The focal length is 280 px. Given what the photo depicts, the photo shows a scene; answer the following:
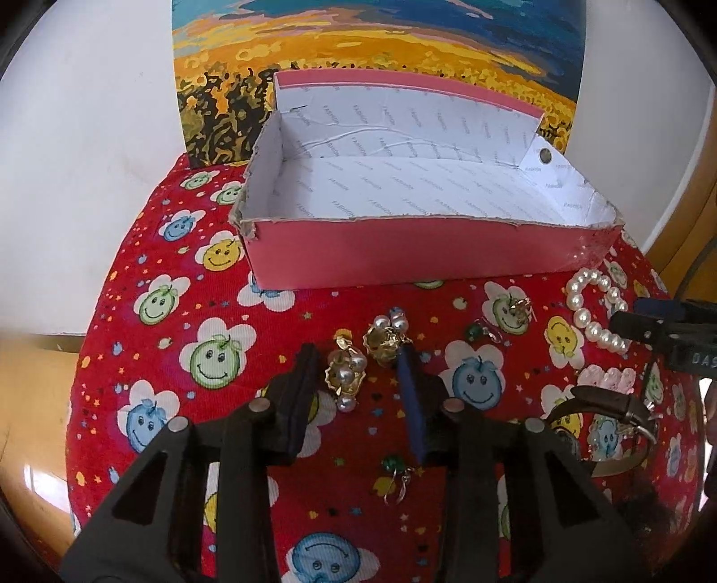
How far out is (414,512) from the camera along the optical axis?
0.080 metres

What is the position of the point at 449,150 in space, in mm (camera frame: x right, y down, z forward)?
(99, -142, 251)

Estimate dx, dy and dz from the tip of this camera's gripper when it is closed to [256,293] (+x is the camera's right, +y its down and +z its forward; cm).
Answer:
(-5.2, -3.1, 1.2)

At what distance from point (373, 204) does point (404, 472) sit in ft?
0.545

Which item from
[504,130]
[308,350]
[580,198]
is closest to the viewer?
[308,350]

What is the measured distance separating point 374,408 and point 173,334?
0.108 m

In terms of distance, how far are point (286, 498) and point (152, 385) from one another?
0.083 metres

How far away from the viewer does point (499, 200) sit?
8.30 inches

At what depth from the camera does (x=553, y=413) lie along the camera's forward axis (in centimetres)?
10.2

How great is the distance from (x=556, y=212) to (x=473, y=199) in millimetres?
104

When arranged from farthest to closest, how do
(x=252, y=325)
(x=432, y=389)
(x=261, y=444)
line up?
(x=252, y=325) → (x=432, y=389) → (x=261, y=444)

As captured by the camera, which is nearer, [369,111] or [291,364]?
[291,364]

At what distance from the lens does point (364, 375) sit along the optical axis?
116 millimetres

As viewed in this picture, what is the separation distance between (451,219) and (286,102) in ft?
0.596

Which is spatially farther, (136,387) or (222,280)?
(222,280)

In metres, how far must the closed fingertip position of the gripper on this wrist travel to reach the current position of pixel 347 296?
0.032

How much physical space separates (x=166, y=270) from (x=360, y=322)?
0.129 metres

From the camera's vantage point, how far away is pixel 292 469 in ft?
0.297

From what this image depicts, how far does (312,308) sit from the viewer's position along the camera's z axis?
0.138 metres

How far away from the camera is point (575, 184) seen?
7.59 inches

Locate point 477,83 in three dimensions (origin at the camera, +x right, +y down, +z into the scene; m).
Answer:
(0.133, -0.219, 0.215)

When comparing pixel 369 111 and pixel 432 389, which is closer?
pixel 432 389

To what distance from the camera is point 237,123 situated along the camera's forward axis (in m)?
0.220

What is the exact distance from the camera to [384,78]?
18.4cm

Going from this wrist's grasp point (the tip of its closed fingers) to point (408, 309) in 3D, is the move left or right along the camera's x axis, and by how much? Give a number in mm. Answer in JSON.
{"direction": "right", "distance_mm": 28}

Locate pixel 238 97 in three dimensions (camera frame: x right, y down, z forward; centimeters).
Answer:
(-11.1, -18.0, 20.1)

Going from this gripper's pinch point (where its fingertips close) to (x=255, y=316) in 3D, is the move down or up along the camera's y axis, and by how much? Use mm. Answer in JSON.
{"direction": "up", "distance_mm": 20}
